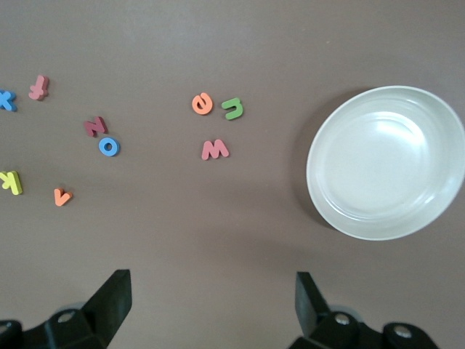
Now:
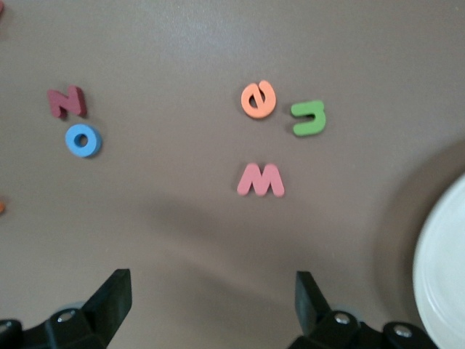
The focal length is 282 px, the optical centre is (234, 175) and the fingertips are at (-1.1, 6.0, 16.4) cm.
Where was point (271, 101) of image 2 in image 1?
[209, 103]
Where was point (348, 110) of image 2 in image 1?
[255, 99]
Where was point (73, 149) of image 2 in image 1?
[105, 152]
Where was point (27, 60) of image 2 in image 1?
[68, 107]
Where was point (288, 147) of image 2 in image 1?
[225, 127]
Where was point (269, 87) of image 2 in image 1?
[206, 95]
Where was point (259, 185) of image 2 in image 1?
[213, 152]
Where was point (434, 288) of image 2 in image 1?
[328, 193]
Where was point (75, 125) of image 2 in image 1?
[103, 138]
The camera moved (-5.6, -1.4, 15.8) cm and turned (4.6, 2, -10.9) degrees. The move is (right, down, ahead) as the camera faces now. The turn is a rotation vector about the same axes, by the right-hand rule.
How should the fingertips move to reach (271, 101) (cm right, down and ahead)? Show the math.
Same point in image 1: (209, 103)
Lens distortion: small
With the camera's turn undone = (209, 103) rotated by (-4.6, -2, 10.9) degrees = (211, 122)
Shift in x = 211 - 271 = -60 px
Pixels from centre = 211 - 234 = -23 px
Depth = (focal length × move right - pixels from centre × move ahead) / shift = (282 × (-5.6) - (-23) × 15.8) / (-60) = (-1579.2 - (-363.4)) / (-60) = -1215.8 / (-60) = 20.3 cm
Right of the camera = (x - centre x) × depth / focal length = (271 - 234) × 20.3 / 282 = 2.7 cm
Down from the camera = (y - centre y) × depth / focal length = (101 - 175) × 20.3 / 282 = -5.3 cm
Offset = (right, down, depth) - fingertips = (2.7, -5.3, 20.3) - (-1.1, 6.0, 16.4) = (3.8, -11.3, 3.9) cm
Between the fingers? no
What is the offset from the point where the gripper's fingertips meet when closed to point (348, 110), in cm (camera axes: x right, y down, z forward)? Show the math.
Same point in image 1: (255, 99)
Lens distortion: small
With the camera's turn undone = (255, 99) rotated by (-4.6, -2, 10.9) degrees = (256, 127)
Shift in x = 256 - 348 = -92 px
Pixels from centre = 256 - 234 = 22 px
Depth = (focal length × move right - pixels from centre × move ahead) / shift = (282 × (-5.6) - 22 × 15.8) / (-92) = (-1579.2 - 347.6) / (-92) = -1926.8 / (-92) = 20.9 cm
Right of the camera = (x - centre x) × depth / focal length = (348 - 234) × 20.9 / 282 = 8.4 cm
Down from the camera = (y - centre y) × depth / focal length = (110 - 175) × 20.9 / 282 = -4.8 cm
Offset = (right, down, depth) - fingertips = (8.4, -4.8, 20.9) - (-1.1, 6.0, 16.4) = (9.5, -10.8, 4.5) cm
Between the fingers? no
